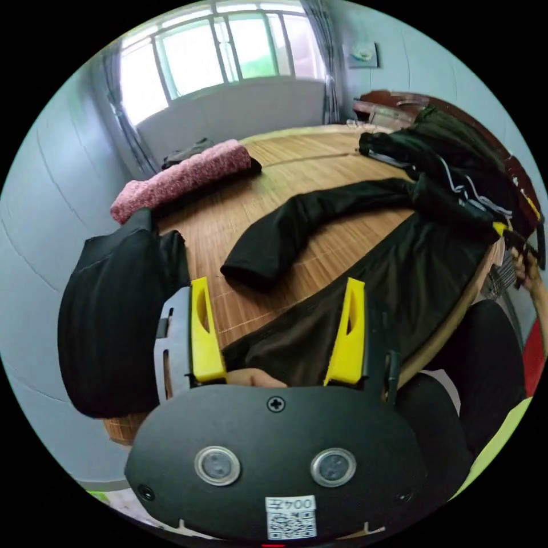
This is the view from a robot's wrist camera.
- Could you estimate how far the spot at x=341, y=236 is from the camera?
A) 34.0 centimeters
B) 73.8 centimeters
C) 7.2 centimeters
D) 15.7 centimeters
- A
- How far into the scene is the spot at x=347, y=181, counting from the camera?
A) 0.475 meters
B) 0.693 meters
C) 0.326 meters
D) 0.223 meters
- A
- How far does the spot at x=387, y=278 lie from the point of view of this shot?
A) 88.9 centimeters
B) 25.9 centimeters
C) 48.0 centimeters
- B
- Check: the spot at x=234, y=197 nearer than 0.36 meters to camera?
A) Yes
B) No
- B
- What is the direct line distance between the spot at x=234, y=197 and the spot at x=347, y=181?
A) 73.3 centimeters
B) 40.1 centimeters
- B
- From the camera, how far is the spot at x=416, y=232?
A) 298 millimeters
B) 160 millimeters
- A
